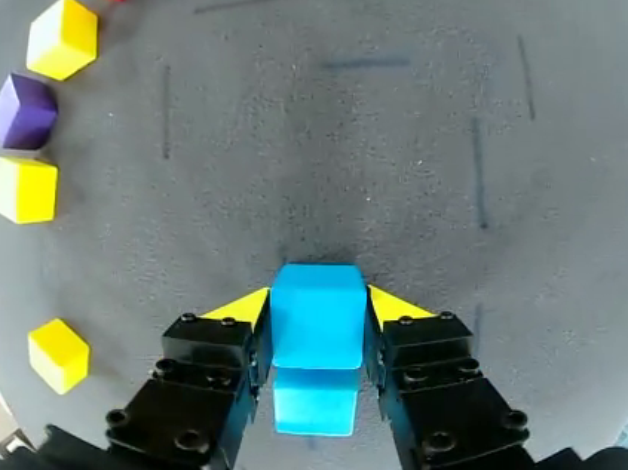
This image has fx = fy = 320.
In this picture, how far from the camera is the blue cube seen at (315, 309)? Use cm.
It's 9.6 cm away.
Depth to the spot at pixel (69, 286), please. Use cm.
Approximately 14.1 cm.
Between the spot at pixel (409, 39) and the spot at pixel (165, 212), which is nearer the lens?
The spot at pixel (409, 39) is the nearer one.
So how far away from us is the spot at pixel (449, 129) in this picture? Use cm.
It's 11.0 cm away.
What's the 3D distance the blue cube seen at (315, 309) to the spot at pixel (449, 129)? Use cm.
Around 8.4 cm, point to point.
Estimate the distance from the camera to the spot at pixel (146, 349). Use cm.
Roughly 14.1 cm from the viewpoint.
